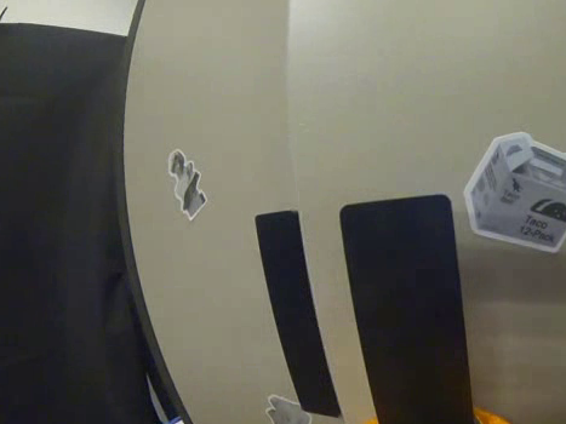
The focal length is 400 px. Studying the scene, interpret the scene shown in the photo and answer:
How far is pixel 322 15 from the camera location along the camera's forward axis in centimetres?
16.2

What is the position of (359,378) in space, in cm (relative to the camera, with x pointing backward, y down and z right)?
(-15.4, 8.3, 2.9)

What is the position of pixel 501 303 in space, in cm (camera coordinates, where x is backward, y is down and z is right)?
(-12.3, 3.9, 7.9)

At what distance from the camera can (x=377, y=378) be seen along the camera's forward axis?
0.109 metres

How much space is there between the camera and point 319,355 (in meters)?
0.175

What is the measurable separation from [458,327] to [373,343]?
1.05 inches

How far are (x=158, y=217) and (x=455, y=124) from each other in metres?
0.198

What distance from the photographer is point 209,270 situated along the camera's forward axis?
22.8 centimetres

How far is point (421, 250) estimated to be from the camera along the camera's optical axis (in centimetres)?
10.2

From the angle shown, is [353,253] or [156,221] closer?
[353,253]

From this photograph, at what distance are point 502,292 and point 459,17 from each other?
0.126 metres

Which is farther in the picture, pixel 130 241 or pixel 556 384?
pixel 130 241

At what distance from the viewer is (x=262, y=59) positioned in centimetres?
19.2

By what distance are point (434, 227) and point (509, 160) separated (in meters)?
0.049

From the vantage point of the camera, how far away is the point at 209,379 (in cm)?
24.9

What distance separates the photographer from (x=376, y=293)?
0.356 ft

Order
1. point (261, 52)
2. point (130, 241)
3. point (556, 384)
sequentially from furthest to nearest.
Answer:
point (130, 241), point (261, 52), point (556, 384)

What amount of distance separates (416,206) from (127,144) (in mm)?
240

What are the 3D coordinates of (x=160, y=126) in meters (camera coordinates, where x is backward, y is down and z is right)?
(-0.249, -0.064, -0.086)

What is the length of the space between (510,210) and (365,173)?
5.9 cm

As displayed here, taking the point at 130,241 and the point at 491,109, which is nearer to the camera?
the point at 491,109

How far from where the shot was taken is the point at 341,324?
0.518ft

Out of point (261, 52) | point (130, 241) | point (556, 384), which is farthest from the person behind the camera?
point (130, 241)
